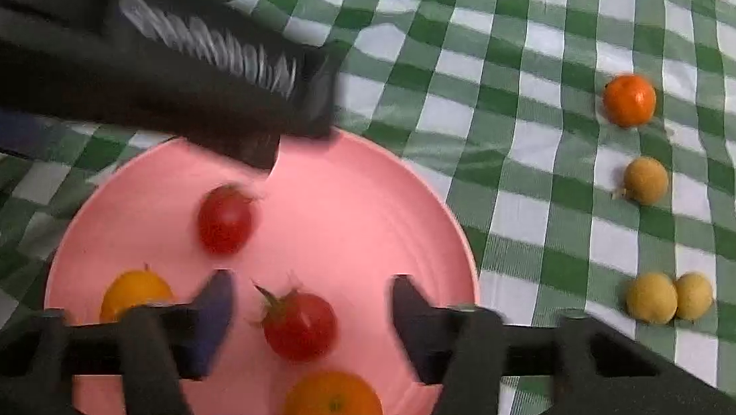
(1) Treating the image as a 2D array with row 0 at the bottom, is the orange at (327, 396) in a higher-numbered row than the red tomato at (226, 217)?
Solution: no
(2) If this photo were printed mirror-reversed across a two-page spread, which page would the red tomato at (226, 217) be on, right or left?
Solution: right
